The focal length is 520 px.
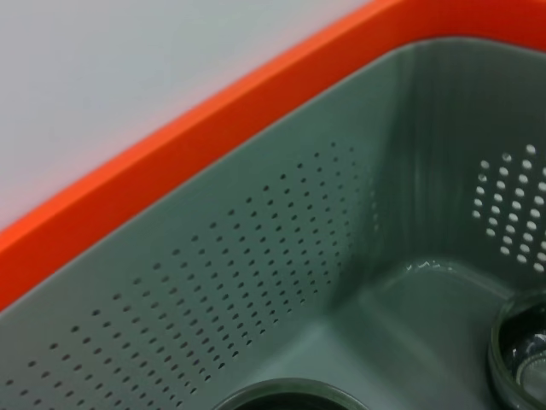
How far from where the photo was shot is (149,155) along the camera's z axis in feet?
0.626

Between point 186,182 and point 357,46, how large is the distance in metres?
0.095

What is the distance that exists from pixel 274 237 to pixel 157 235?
0.069 meters

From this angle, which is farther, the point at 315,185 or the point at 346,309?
the point at 346,309

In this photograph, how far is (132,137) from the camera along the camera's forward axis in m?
0.196

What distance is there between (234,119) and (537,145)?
0.476 ft

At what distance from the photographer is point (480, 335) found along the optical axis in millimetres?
305

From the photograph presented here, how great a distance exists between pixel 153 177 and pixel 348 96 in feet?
0.325

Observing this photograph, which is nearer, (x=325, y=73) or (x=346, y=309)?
(x=325, y=73)

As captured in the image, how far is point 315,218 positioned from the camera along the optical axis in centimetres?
27.4

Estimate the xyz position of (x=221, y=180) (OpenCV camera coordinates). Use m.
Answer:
(-0.019, -0.012, 0.219)

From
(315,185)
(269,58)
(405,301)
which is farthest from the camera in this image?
(405,301)

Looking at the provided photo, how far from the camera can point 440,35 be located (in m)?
0.235

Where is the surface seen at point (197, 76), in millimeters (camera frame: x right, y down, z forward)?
(-27, -50, 199)

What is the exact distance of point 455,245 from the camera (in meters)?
0.322

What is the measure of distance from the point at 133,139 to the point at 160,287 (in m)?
0.071

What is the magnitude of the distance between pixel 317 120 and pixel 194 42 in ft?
0.229

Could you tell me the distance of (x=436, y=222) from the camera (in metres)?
0.316

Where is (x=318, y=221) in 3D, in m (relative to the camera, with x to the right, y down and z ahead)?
(0.027, 0.007, 0.277)

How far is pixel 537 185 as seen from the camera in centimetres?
25.9

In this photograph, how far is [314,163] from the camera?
0.251 m

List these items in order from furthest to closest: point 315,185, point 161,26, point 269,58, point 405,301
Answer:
1. point 405,301
2. point 315,185
3. point 269,58
4. point 161,26

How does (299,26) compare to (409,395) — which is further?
(409,395)
